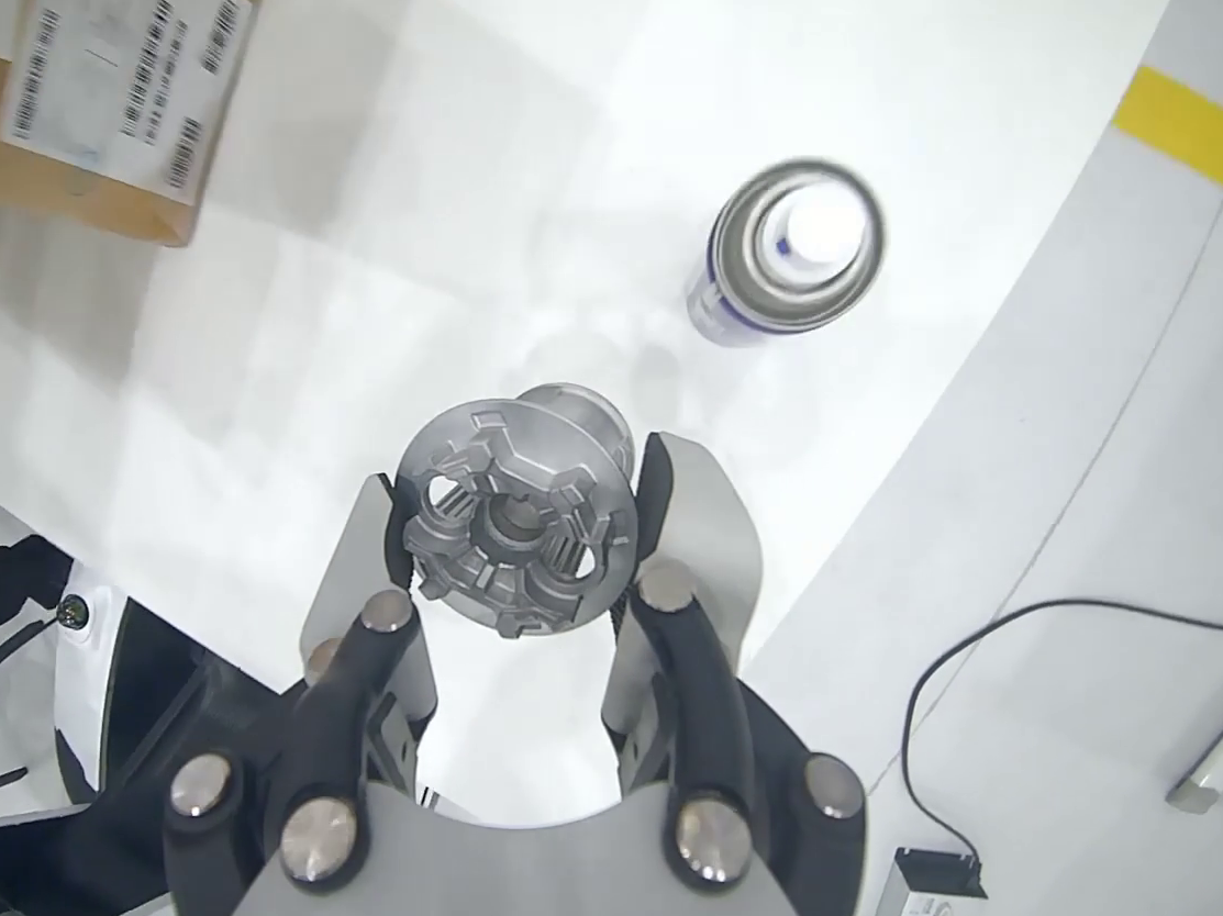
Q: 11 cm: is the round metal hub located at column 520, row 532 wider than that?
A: no
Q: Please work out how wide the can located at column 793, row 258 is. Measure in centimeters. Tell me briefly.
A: 4.2 cm wide.
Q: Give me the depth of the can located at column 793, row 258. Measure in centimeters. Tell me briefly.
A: The camera is 12.5 cm from the can located at column 793, row 258.
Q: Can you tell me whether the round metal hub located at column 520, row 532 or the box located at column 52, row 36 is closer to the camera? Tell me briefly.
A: It's the round metal hub.
